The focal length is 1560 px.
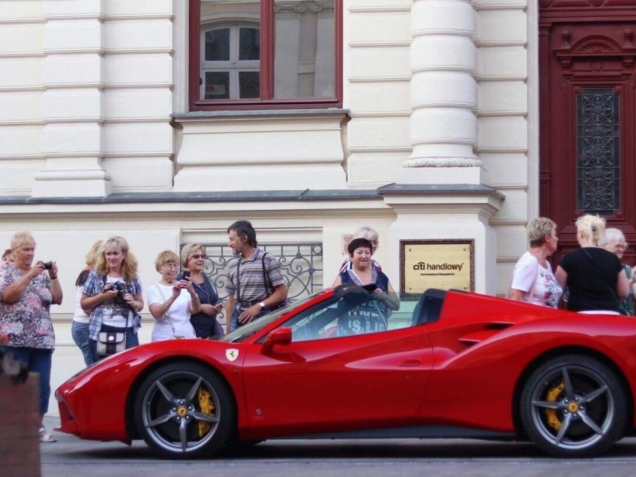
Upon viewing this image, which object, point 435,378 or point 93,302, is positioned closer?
point 435,378

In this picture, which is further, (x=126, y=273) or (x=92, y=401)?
(x=126, y=273)

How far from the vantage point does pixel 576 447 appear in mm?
9772

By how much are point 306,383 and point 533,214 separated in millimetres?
6245

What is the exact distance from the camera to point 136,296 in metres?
12.3

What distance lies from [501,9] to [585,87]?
47.9 inches

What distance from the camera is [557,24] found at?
16.0 metres

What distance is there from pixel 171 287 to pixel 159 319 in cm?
31

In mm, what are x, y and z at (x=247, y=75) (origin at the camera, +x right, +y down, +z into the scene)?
(-743, -1709, 16371)

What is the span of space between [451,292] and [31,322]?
3.48 m

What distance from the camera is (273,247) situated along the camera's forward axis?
15.6m

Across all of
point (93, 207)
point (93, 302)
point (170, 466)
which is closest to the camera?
point (170, 466)

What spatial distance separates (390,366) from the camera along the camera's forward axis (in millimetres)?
9940

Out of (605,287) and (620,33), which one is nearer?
(605,287)

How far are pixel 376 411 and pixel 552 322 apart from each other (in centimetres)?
125

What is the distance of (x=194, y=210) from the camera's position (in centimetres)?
1558

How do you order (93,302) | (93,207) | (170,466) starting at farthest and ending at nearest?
(93,207), (93,302), (170,466)

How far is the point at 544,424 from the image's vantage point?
9.81m

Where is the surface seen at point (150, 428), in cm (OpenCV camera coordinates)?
(-110, 125, 1022)

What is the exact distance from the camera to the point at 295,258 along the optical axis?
1556 centimetres

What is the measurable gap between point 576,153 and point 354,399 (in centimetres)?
679

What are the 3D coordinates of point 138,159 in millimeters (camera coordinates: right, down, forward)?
(-1843, -810, 16025)

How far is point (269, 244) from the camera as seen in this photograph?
15600mm
